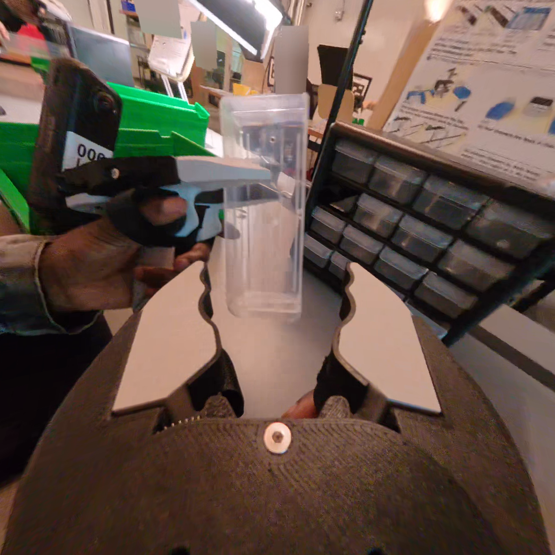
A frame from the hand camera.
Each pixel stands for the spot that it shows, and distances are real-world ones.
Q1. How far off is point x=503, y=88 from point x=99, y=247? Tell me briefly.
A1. About 0.545 m.

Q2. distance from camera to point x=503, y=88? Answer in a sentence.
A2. Point x=503, y=88 sits about 0.337 m away.

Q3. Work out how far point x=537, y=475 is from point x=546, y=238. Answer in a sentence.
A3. My estimate is 0.239 m.

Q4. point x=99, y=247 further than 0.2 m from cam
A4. No.

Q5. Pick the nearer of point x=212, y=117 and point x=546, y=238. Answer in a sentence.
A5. Point x=546, y=238 is nearer the lens.

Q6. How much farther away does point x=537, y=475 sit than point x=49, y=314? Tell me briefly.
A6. by 0.067 m

